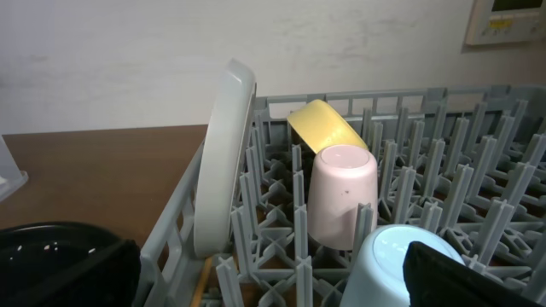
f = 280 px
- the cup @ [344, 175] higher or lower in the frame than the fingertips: higher
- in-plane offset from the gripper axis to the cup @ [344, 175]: right by 6.4 cm / down by 4.9 cm
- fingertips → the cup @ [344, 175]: 16.5 cm
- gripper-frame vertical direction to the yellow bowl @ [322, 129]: down
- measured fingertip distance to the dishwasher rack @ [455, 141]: 37.7 cm
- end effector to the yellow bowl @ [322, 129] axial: 21.9 cm
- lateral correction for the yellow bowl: right by 5.7 cm
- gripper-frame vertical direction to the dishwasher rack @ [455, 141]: down
